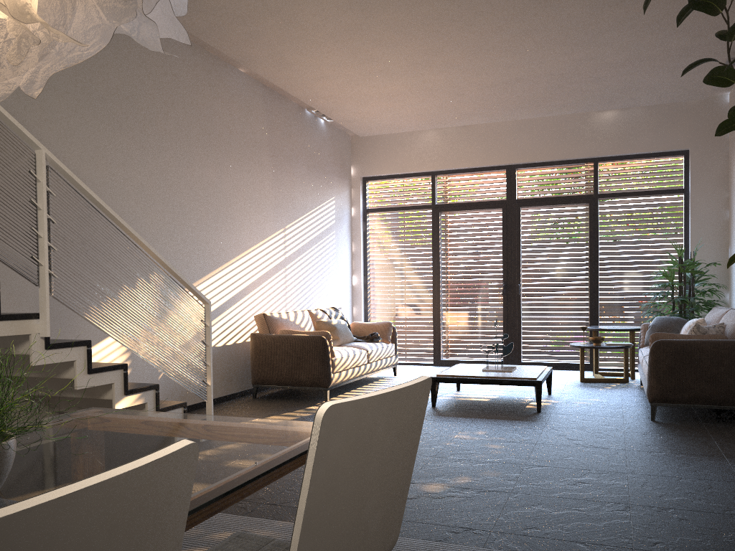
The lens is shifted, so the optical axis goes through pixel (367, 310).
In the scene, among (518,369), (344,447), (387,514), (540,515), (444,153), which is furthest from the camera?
(444,153)

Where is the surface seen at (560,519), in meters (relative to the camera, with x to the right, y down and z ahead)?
(0.93, 1.01, 3.06)

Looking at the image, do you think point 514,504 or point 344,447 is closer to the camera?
point 344,447

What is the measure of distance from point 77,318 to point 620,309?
683 centimetres

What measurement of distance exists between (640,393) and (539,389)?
169cm

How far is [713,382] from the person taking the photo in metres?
5.13

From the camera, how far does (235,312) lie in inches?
268

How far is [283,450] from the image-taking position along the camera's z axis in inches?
61.9

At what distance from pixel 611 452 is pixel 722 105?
19.1 feet

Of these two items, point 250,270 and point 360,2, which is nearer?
point 360,2

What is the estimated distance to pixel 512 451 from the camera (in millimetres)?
4378

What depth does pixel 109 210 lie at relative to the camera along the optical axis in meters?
3.80

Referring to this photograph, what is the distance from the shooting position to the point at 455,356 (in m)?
9.51

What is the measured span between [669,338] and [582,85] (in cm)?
331

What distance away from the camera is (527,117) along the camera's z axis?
8.46 metres

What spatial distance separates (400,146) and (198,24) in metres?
4.54

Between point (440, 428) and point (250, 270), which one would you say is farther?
point (250, 270)

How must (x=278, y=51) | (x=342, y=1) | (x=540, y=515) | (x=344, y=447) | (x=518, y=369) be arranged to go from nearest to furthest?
1. (x=344, y=447)
2. (x=540, y=515)
3. (x=342, y=1)
4. (x=278, y=51)
5. (x=518, y=369)

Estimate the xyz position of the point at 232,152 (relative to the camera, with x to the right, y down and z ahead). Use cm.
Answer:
(-144, -168, 675)

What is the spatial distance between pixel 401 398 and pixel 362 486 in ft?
0.61

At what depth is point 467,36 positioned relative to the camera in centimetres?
577

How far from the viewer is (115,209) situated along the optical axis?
5.17 metres

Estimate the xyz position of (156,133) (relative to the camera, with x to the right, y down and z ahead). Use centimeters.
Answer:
(-187, -157, 564)
